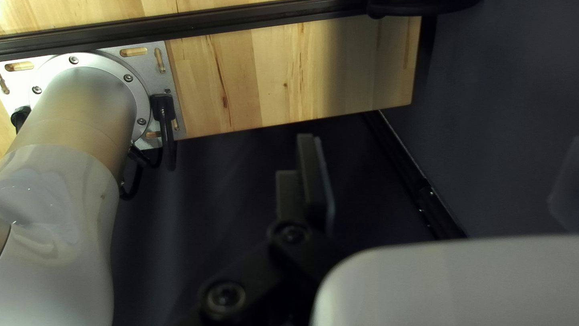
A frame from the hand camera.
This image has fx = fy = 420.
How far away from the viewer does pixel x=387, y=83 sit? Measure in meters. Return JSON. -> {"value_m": 0.517}
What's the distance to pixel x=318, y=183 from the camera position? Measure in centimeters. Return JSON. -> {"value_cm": 11.6}
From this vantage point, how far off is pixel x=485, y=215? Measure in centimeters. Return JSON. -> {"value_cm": 54.5}
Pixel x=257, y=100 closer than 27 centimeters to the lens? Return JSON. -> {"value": false}
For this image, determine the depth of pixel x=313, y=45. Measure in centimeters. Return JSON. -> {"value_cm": 47.1}
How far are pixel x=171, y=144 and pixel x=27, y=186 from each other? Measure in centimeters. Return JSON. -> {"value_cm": 21.3}
